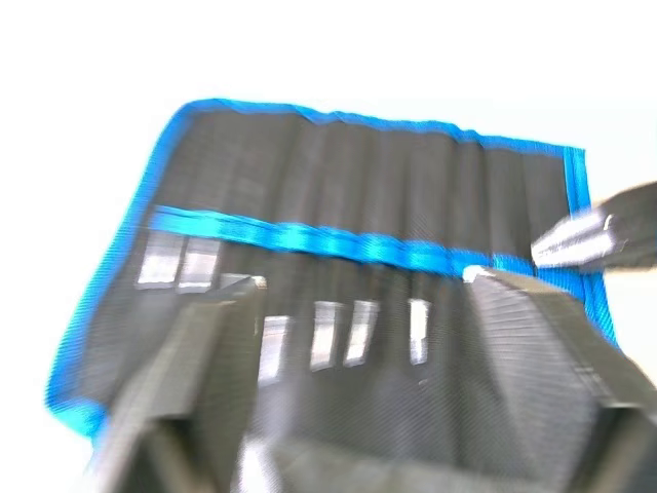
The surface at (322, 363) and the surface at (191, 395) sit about eleven centimetres from each other.
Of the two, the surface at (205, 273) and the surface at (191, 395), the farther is the surface at (205, 273).
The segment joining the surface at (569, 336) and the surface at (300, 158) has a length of seventeen centimetres.
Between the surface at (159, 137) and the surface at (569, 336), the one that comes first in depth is the surface at (569, 336).
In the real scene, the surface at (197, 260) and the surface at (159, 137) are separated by eight centimetres, point to point.
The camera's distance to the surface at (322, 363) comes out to sixteen centimetres.
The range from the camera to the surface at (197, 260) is eighteen centimetres.
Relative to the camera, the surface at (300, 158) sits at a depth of twenty-one centimetres.
